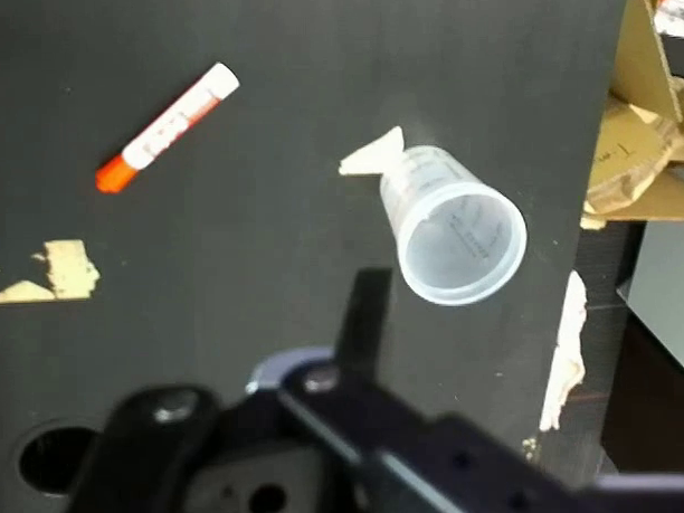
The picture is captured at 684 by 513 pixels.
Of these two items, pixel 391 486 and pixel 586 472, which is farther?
pixel 586 472

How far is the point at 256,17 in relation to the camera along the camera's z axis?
0.578m

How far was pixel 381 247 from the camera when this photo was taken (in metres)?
0.698

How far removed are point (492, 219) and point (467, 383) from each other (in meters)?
0.245

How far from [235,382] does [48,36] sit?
32.4 cm

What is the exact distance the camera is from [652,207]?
49.84 inches

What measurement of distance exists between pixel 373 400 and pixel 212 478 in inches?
0.88

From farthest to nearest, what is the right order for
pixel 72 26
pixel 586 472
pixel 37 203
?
pixel 586 472, pixel 37 203, pixel 72 26

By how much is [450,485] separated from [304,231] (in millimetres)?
591

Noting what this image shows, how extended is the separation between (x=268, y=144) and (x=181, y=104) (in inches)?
2.79

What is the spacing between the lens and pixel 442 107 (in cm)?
64.1

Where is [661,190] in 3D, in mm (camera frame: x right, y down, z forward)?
(544, -111, 1339)

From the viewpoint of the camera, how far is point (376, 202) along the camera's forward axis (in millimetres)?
675

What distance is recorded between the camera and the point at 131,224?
2.103ft

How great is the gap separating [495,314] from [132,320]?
31.7 centimetres

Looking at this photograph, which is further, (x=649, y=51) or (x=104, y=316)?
(x=649, y=51)

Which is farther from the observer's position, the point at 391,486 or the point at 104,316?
the point at 104,316

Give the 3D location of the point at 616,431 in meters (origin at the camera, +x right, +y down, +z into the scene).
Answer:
(0.596, 0.383, 1.746)

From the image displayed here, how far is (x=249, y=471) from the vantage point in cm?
11.6

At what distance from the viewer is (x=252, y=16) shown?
1.890 ft

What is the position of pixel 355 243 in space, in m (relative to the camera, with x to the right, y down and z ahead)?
(0.013, -0.011, 0.691)

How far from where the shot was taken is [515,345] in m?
0.786

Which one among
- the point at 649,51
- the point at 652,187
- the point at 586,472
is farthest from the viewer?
the point at 586,472
